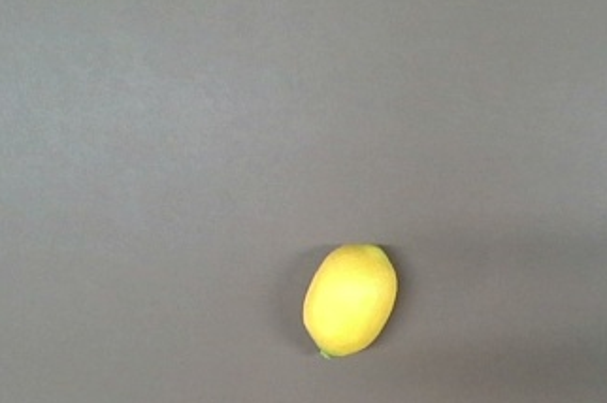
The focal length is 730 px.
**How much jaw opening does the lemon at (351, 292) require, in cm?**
6.1 cm.

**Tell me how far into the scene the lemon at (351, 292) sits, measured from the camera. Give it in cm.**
51.5 cm.

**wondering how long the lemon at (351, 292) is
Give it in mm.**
88 mm.

